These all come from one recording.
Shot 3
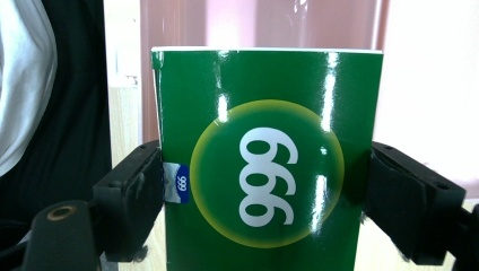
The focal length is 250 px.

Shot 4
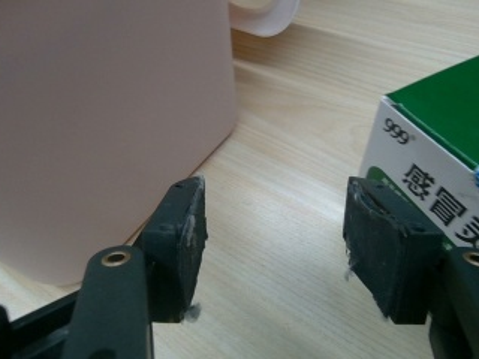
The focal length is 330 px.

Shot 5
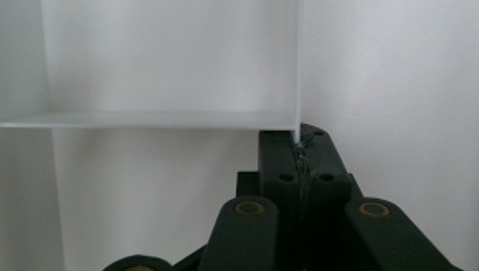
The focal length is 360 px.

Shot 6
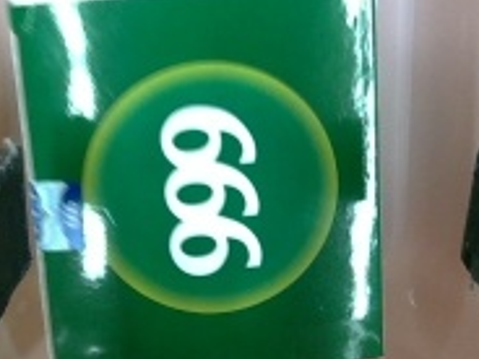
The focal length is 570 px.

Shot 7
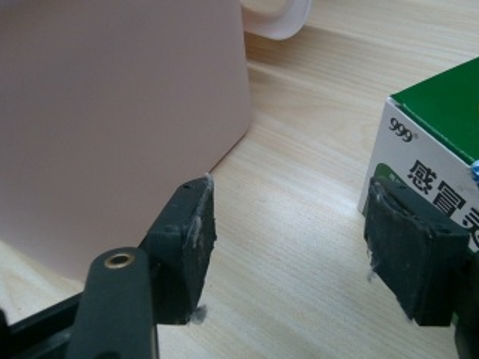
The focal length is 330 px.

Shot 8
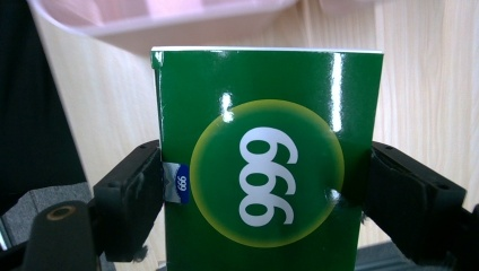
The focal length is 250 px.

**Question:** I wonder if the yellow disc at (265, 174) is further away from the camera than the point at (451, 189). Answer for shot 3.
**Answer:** Yes.

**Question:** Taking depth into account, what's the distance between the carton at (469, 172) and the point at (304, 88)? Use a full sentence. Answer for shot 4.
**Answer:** In the real scene, the carton at (469, 172) and the point at (304, 88) are separated by 16.0 centimeters, point to point.

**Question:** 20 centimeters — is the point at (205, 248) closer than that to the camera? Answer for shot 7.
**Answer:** Yes.

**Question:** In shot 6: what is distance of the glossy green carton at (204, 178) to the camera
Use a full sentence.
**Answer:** The picture puts the glossy green carton at (204, 178) at a depth of 13.1 centimeters.

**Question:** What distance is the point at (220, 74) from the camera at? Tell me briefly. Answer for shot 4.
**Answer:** The point at (220, 74) sits 17.3 centimeters from the camera.

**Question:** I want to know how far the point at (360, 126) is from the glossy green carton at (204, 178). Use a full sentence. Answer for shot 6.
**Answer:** The glossy green carton at (204, 178) lies at a distance from the point at (360, 126) of about 3.7 centimeters.

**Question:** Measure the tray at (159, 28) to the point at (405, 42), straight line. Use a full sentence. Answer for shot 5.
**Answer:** distance from the tray at (159, 28) to the point at (405, 42) is roughly 11.4 centimeters

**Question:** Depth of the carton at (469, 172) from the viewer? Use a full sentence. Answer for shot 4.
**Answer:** Along the camera's viewing axis, the carton at (469, 172) is 9.2 centimeters out.

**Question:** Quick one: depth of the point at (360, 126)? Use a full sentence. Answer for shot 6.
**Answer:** The picture puts the point at (360, 126) at a depth of 12.6 centimeters.

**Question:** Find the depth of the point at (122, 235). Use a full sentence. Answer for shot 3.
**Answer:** From where the picture was taken, the point at (122, 235) is about 6.8 centimeters away.

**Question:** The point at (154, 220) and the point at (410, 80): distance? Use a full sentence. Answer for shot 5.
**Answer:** A straight line from the point at (154, 220) to the point at (410, 80) would be 14.0 centimeters long.

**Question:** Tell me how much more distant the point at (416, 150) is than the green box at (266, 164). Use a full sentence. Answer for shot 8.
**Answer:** Seen from the camera, the point at (416, 150) lies further off than the green box at (266, 164) by about 22.4 centimeters.

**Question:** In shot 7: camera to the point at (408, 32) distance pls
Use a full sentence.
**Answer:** From the lens, the point at (408, 32) is about 27.5 centimeters away.

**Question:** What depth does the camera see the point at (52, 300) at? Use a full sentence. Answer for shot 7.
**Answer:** The estimated depth of the point at (52, 300) from the camera is 16.9 centimeters.

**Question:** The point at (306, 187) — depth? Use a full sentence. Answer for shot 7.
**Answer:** Seen from the camera, the point at (306, 187) lies at a depth of 18.9 centimeters.

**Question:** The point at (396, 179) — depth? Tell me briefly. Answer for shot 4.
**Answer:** The point at (396, 179) is at a depth of 12.4 centimeters.

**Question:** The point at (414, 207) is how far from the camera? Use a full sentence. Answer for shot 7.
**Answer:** Looking through the camera, the point at (414, 207) is about 7.7 centimeters away.

